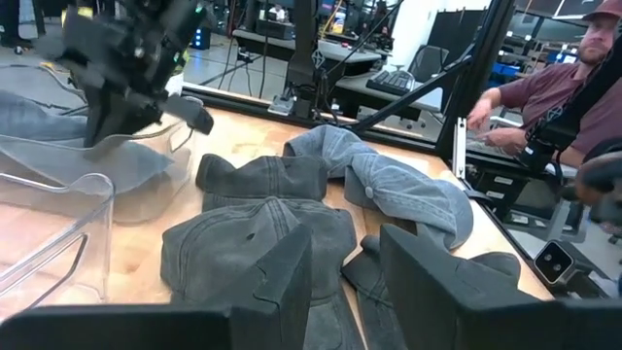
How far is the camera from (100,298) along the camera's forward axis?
10.26 inches

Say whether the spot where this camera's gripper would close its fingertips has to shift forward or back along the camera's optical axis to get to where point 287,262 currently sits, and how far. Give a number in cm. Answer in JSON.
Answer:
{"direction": "back", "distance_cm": 3.4}

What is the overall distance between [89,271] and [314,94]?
0.589 m

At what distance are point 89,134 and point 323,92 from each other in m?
0.530

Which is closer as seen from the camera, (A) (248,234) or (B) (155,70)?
(A) (248,234)

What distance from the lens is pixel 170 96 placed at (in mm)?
317

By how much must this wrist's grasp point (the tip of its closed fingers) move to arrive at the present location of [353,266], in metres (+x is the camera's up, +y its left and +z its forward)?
(-0.072, -0.031, 0.214)

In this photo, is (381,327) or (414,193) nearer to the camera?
(381,327)

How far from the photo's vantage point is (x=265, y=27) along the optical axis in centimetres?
109.2

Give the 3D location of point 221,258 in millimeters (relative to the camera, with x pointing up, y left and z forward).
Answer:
(-60, 69, 234)

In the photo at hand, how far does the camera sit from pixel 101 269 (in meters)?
0.285

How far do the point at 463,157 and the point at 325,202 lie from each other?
42.6 centimetres

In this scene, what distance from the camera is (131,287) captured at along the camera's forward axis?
0.277m

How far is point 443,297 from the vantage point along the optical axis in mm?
64

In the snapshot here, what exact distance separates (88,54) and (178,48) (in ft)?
0.280

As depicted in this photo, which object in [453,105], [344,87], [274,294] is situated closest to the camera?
[274,294]

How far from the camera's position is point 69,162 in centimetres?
29.8

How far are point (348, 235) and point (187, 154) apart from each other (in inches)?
10.54

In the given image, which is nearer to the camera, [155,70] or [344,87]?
[155,70]

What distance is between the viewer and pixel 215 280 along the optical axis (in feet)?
0.761

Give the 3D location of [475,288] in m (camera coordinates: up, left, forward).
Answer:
(-0.022, -0.032, 0.062)

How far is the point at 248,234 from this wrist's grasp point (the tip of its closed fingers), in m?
0.154

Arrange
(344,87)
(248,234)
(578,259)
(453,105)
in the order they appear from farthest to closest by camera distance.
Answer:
(344,87) > (453,105) > (578,259) > (248,234)

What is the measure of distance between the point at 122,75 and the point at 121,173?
9.7cm

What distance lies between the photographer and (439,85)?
738 mm

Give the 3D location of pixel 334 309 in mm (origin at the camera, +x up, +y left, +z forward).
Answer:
(-108, -17, 258)

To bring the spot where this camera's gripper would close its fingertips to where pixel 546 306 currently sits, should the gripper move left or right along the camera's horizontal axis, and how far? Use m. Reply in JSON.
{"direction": "right", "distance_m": 0.019}
